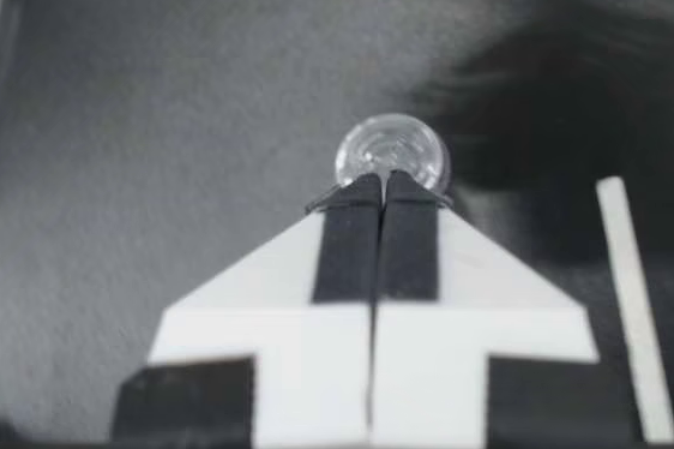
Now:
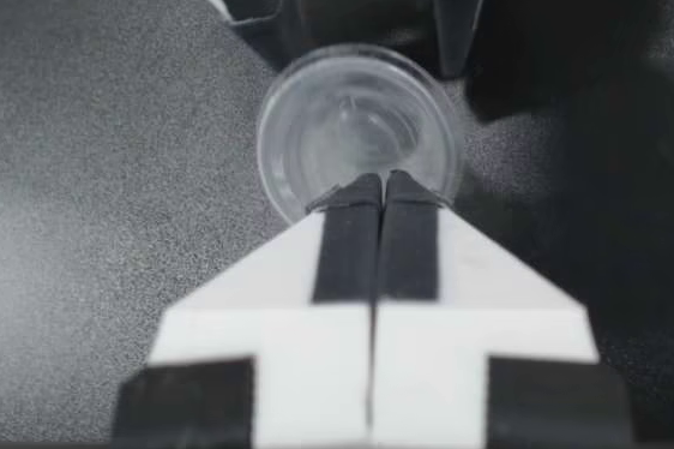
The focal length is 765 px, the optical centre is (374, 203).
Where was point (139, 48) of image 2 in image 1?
[238, 110]
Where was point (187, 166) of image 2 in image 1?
[264, 186]
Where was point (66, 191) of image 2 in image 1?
[176, 193]
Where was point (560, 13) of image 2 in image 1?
[505, 124]
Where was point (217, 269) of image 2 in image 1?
hidden
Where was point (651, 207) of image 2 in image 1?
[542, 236]
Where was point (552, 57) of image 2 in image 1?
[497, 148]
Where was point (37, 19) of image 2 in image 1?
[165, 82]
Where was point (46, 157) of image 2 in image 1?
[163, 170]
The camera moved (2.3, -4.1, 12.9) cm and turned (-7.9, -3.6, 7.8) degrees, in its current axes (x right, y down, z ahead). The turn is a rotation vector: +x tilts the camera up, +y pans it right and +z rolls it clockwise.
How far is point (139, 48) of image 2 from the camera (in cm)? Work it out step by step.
Same point in image 1: (238, 110)
Lens distortion: small
Corrected for the turn = (238, 110) rotated by (7.9, 3.6, -7.8) degrees = (266, 19)
Parallax in x = 266 - 139 = 127 px
Pixels from centre = 266 - 374 = -108 px
Depth = (focal length * move right - pixels from centre * move ahead) / parallax = (765 * 2.3 - (-108) * 12.9) / 127 = (1759.5 - (-1393.2)) / 127 = 3152.7 / 127 = 24.8 cm
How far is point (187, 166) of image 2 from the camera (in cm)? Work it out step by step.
Same point in image 1: (264, 186)
Lens distortion: small
Corrected for the turn = (264, 186) rotated by (7.9, 3.6, -7.8) degrees = (303, 92)
Parallax in x = 303 - 187 = 116 px
Pixels from centre = 303 - 374 = -71 px
Depth = (focal length * move right - pixels from centre * move ahead) / parallax = (765 * 2.3 - (-71) * 12.9) / 116 = (1759.5 - (-915.9)) / 116 = 2675.4 / 116 = 23.1 cm
